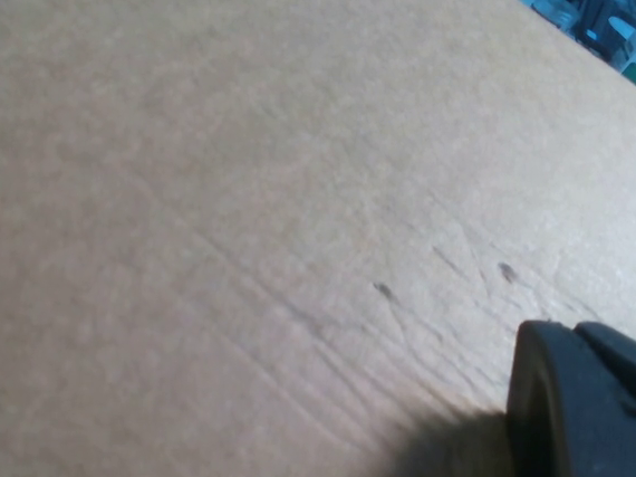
**Question:** need distance the point at [568, 457] to the point at [478, 399]
a: 2.7 inches b: 1.2 inches c: 1.8 inches
**Answer:** c

**Question:** The point at [482, 402] — depth?
a: 1.2 inches b: 0.6 inches c: 2.4 inches d: 4.7 inches
**Answer:** d

**Question:** In terms of depth, which comes first from the camera: the point at [568, 457] or the point at [132, 339]?
a: the point at [132, 339] b: the point at [568, 457]
**Answer:** b

**Question:** So is the point at [545, 418] further from the camera than 7.4 inches, would you say?
a: Yes b: No
**Answer:** b

